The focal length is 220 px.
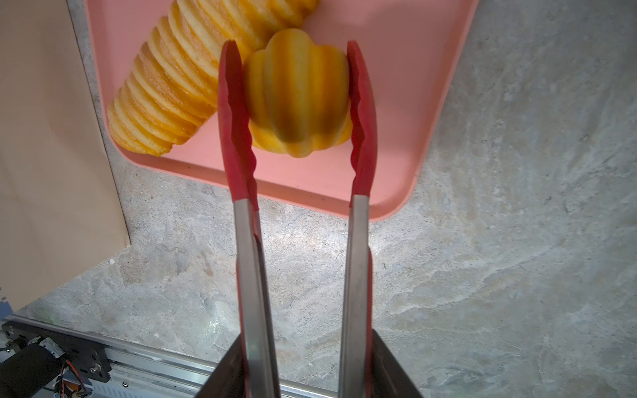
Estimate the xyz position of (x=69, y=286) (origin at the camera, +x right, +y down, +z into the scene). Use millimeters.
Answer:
(-342, 99, 318)

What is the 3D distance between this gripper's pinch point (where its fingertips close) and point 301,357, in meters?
0.200

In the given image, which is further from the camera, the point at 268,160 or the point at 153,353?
the point at 153,353

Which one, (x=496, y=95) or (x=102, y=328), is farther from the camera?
(x=102, y=328)

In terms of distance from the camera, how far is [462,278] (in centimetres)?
19.1

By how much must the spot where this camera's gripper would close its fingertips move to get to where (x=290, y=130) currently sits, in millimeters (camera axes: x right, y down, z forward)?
(-10, -89, 20)

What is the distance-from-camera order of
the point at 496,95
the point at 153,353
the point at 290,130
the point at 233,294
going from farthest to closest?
the point at 153,353, the point at 233,294, the point at 496,95, the point at 290,130

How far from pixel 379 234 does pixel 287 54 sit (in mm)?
145

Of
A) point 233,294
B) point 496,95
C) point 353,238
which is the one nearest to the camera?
point 353,238

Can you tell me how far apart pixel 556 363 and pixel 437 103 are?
9.46 inches

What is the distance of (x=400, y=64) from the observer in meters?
0.150

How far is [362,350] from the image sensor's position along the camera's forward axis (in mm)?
75

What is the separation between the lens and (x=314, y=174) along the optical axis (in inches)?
7.39

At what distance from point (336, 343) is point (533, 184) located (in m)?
0.218

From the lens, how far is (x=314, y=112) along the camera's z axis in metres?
0.113

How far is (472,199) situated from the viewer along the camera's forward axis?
170mm

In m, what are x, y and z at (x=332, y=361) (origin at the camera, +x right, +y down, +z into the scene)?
(0.027, 0.159, 0.254)

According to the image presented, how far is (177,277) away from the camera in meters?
0.265

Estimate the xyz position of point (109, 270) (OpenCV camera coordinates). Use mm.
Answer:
(-257, 71, 288)

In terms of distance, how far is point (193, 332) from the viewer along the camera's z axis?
11.44 inches

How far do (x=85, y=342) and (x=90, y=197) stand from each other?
26.9 centimetres

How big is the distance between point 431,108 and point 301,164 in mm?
101

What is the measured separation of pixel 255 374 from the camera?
0.075m

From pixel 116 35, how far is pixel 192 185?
0.410 ft

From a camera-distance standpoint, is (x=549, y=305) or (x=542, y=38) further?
(x=549, y=305)

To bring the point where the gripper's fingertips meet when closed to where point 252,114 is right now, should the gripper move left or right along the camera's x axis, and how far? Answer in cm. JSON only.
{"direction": "left", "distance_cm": 3.0}

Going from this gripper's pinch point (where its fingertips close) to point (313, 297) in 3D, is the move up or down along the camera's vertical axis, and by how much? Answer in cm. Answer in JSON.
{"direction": "down", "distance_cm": 3.3}
